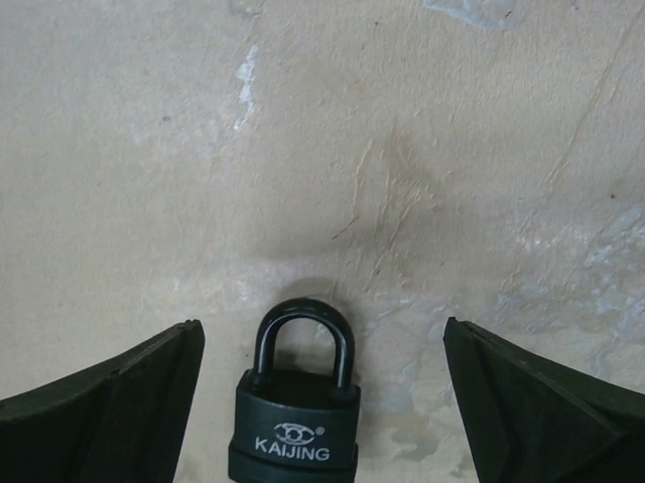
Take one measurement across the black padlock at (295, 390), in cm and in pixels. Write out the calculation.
Real span ≈ 5.1 cm
Edge pixels: (237, 388), (359, 394)
Span in the image = √((359 - 237)² + (394 - 388)²) = 122 px
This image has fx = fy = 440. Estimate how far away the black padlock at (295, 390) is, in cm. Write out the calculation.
Depth = focal length · real span / span in the image = 440 · 5.1 / 122 = 18.4 cm
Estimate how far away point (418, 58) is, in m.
0.15
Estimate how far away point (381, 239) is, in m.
0.17
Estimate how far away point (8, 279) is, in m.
0.20
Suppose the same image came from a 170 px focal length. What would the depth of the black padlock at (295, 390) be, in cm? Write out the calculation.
Depth = focal length · real span / span in the image = 170 · 5.1 / 122 = 7.1 cm
